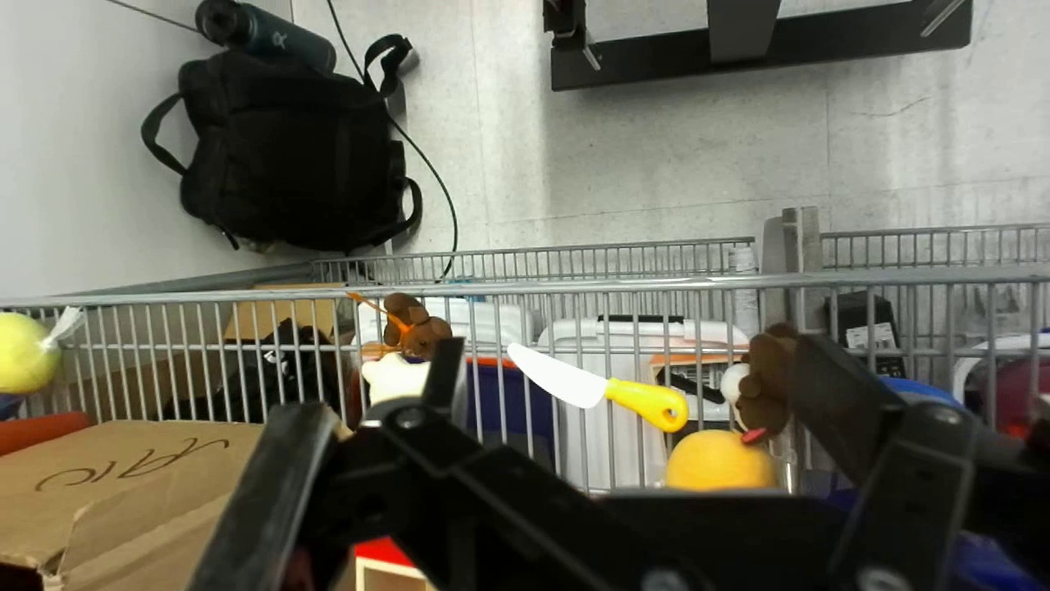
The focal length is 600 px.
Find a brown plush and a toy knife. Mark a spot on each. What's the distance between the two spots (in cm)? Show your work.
Brown plush: pixel (428, 327), depth ≈ 42.9 cm
Toy knife: pixel (570, 382), depth ≈ 42.2 cm
Difference in the image plane ≈ 10.8 cm
Depth difference = 42.9 − 42.2 = 0.7 cm
Distance = √(difference in the image plane² + depth difference²) = √(10.8² + 0.7²) = 10.8 cm
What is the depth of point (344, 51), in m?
1.23
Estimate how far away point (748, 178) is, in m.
1.05
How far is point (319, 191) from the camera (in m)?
1.02
